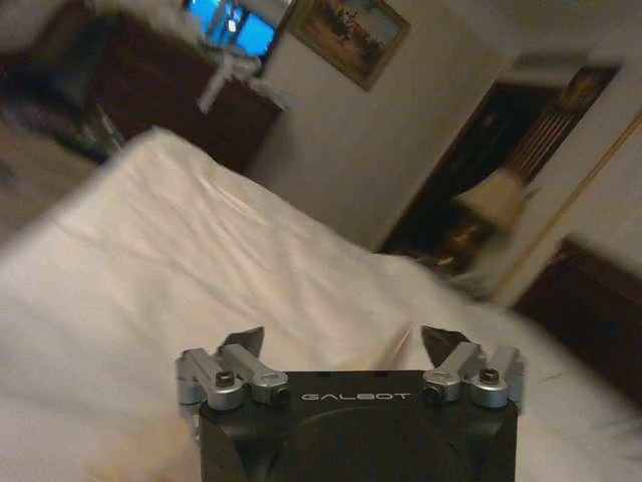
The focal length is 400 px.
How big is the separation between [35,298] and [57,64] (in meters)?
2.837

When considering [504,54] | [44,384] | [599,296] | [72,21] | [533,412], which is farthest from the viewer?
[504,54]

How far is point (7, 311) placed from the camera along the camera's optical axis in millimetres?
437

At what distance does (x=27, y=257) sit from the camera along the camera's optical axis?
53.0 centimetres

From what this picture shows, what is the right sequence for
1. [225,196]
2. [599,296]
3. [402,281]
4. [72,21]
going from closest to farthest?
[225,196], [402,281], [599,296], [72,21]

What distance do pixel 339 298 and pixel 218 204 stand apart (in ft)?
1.475

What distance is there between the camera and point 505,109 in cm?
353.2

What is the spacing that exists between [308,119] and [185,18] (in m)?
1.216

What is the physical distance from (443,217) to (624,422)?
2.496m

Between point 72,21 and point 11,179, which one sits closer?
point 11,179

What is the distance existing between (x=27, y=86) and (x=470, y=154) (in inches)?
143.46

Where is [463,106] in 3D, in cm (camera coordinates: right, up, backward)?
(132.2, 130.1, -368.2)

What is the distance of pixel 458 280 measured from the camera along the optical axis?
2442mm

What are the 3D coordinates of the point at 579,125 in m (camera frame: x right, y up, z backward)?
(1.700, 0.802, -2.595)

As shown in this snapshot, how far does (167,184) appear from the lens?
3.416 feet

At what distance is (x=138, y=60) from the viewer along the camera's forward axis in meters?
2.558

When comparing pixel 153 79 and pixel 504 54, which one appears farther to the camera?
pixel 504 54

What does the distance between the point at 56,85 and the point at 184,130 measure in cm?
105.6

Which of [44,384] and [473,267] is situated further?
[473,267]

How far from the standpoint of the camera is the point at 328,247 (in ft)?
4.756

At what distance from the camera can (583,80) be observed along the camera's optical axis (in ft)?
8.804

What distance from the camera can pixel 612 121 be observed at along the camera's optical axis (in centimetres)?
239.4

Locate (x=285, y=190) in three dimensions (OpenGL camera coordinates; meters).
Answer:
(-0.344, 0.516, -3.665)
